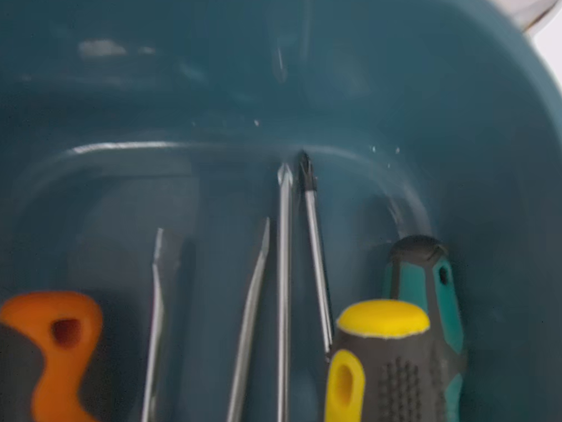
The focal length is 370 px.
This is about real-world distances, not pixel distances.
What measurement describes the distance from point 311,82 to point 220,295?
0.070 meters

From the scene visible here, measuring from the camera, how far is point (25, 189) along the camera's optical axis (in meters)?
0.128

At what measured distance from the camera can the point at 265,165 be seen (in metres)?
0.133

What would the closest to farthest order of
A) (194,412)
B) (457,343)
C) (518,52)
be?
1. (518,52)
2. (457,343)
3. (194,412)

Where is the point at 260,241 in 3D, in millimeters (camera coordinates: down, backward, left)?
(10, -131, 6)

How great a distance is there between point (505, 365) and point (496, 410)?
0.047 feet

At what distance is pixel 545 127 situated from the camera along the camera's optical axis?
0.077 m

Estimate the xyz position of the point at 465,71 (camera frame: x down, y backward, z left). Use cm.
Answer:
(-3.0, -8.4, -4.3)

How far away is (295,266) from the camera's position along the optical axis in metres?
0.132

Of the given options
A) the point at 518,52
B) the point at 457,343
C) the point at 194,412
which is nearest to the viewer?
the point at 518,52

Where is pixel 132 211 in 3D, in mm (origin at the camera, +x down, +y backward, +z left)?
(2, -130, 44)

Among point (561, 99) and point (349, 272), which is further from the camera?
point (349, 272)

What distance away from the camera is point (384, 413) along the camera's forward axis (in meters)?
0.063

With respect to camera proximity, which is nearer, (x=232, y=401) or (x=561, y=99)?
(x=561, y=99)

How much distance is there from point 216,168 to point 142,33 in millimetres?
46

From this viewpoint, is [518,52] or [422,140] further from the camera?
[422,140]

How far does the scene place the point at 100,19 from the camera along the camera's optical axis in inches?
3.51

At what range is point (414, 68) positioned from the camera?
0.297 ft

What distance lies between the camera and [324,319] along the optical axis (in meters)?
0.125

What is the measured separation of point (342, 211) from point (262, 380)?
62 mm

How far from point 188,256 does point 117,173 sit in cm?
3.1

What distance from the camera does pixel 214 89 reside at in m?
0.111
